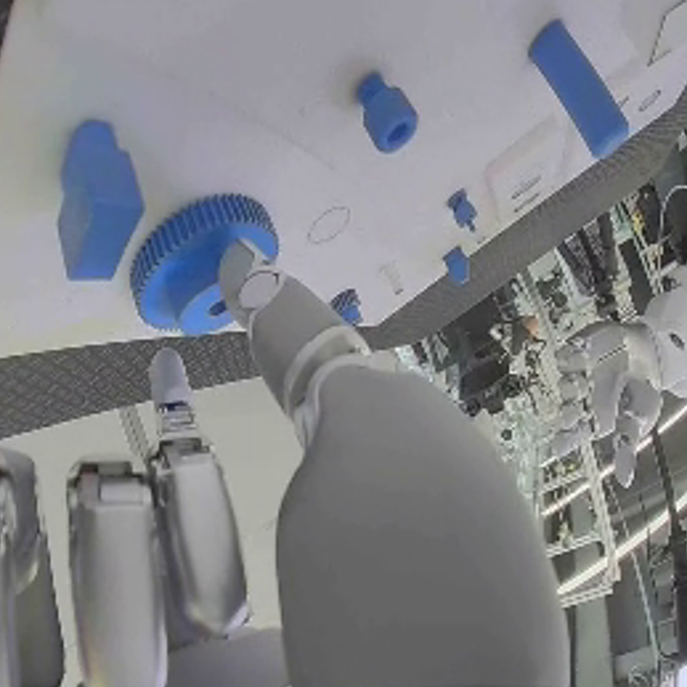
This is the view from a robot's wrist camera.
farthest of the gear at (197,263) and the blue block at (94,192):
The gear
farthest of point (476,261) and point (107,139):
Point (476,261)
farthest of point (441,250) and point (359,35):
Point (441,250)
farthest of point (484,383) and point (107,375):
Point (484,383)
point (187,149) camera depth:
9.4 centimeters
the blue block at (94,192) distance from the gear at (197,263):
6.0 centimeters
